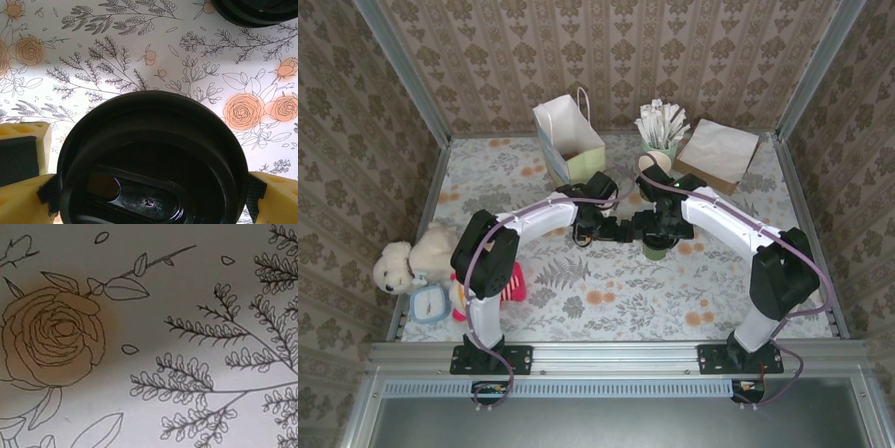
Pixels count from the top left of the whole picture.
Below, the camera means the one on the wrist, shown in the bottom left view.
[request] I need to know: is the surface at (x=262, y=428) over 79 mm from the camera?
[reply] Yes.
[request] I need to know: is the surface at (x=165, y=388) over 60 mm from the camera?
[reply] Yes.
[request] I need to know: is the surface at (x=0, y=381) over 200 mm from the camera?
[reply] No.
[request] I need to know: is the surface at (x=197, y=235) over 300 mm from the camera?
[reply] No.
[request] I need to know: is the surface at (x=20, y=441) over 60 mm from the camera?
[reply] Yes.
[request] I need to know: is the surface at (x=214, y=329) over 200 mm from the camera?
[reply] No.
